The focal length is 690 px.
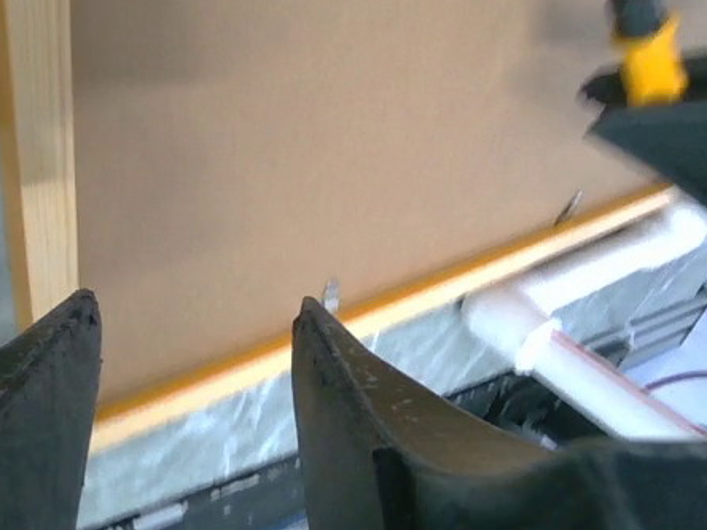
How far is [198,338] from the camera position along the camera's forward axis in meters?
0.25

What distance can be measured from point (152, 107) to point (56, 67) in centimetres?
3.2

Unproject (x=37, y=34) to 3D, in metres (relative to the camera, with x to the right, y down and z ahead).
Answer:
(-0.072, -0.053, 0.145)

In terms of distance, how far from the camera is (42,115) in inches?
6.17

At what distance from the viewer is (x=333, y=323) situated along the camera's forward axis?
0.12 m

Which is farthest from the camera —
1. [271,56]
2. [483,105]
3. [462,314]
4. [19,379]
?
[462,314]

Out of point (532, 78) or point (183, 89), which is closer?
point (183, 89)

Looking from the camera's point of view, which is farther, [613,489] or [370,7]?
[370,7]

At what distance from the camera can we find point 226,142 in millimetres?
206

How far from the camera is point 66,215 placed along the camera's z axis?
178 mm

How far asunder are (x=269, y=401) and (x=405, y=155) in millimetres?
142

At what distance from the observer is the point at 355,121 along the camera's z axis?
0.792ft

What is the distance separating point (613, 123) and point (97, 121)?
0.17 m

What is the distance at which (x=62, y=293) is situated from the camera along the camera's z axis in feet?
0.62

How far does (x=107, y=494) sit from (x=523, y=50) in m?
0.26

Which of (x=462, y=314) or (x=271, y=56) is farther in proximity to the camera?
(x=462, y=314)

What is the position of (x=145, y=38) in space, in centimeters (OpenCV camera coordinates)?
(-5.3, -5.8, 16.7)

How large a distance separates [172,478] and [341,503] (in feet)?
0.84

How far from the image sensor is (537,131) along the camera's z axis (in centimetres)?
33.1

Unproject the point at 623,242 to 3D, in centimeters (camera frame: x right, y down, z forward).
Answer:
(16.9, -1.5, 47.9)

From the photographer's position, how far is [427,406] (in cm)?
9.1

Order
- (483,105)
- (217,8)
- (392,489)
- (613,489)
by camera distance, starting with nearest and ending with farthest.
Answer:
(613,489) → (392,489) → (217,8) → (483,105)

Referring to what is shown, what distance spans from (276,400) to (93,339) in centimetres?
21.9
